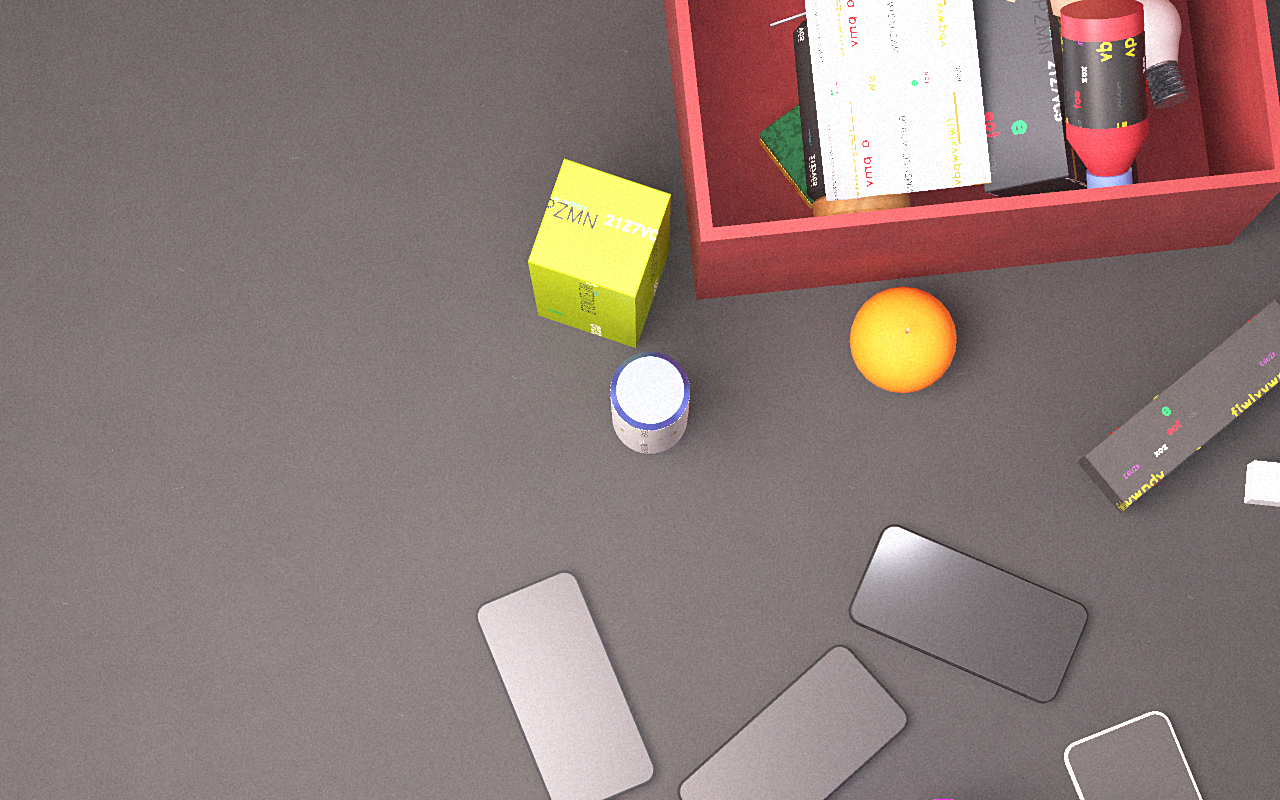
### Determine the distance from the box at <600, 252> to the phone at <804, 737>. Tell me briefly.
About 0.39 m, straight-line.

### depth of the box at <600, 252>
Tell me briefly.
Somewhere near 2.12 m.

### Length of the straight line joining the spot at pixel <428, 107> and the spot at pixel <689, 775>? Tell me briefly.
Estimated: 0.51 m.

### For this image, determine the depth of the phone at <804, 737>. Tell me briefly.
The camera is 2.28 m from the phone at <804, 737>.

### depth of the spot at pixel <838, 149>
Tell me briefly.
Its depth is about 2.19 m.

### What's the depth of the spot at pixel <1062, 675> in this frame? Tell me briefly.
Close to 2.28 m.

